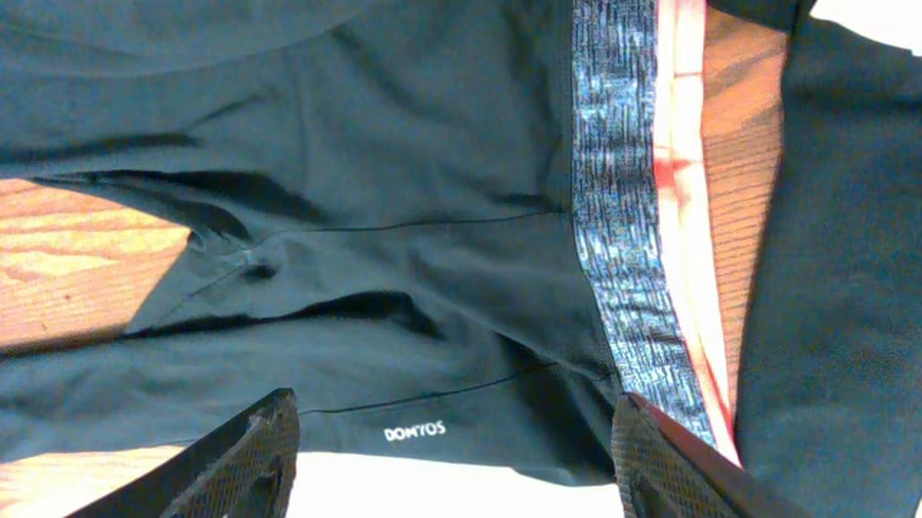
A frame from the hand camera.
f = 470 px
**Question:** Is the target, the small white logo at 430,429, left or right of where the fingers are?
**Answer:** The answer is left.

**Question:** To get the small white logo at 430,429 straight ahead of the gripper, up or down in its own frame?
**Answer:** The gripper should go down.

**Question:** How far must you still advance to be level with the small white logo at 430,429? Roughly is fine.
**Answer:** The small white logo at 430,429: 0.14m.

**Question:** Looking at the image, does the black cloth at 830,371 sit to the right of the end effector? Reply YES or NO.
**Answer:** YES

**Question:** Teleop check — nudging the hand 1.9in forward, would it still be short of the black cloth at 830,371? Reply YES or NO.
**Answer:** YES

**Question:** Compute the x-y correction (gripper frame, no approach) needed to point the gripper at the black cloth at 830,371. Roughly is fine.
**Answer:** You'd move 0.18m right and 0.08m down.

